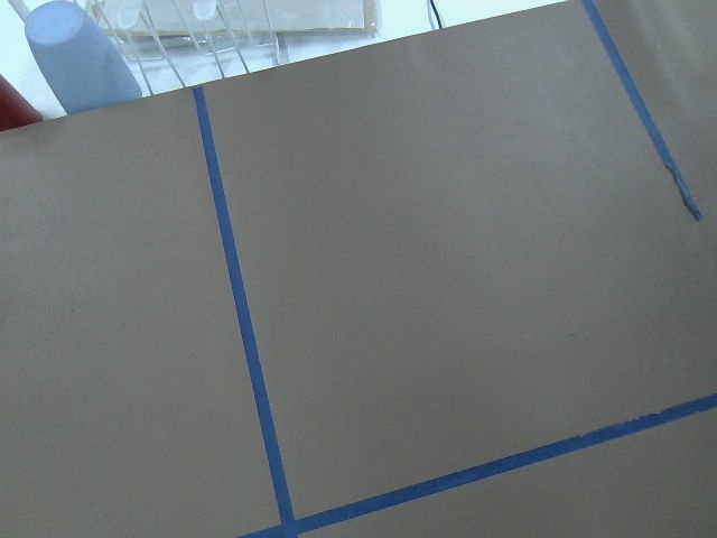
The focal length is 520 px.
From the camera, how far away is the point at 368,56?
1.676ft

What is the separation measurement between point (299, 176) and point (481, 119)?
0.586ft

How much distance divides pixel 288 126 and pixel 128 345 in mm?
241

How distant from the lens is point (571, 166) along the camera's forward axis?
475 mm

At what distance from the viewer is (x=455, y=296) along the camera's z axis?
1.444 feet

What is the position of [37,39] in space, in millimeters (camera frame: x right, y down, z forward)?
(-282, -204, 455)

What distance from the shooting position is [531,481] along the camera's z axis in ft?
1.302

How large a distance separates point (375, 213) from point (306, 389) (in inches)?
6.42

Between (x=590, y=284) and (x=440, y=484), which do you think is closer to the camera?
(x=440, y=484)

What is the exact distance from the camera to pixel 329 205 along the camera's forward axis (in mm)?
465

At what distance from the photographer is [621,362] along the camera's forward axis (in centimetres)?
42.3

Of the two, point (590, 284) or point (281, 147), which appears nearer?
point (590, 284)

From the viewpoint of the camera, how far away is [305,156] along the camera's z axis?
480 millimetres

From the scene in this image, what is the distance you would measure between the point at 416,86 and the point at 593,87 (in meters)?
0.170

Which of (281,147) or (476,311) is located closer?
(476,311)

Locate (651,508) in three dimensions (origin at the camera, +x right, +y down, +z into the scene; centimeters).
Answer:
(22.0, 17.8, 39.0)

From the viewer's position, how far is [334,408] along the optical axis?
1.357 ft
